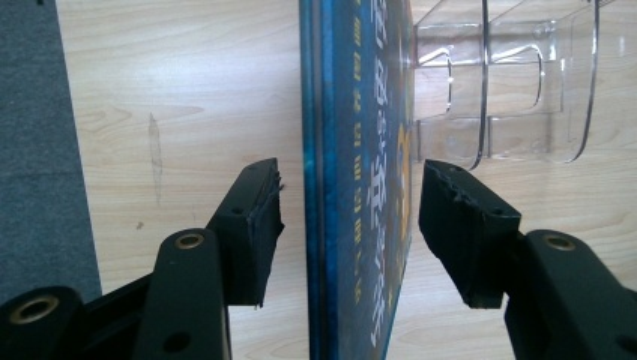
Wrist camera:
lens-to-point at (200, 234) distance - 7 cm
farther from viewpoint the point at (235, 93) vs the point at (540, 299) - The point at (235, 93)
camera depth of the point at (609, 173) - 38 cm
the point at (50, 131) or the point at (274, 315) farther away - The point at (50, 131)
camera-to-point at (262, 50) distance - 33 cm
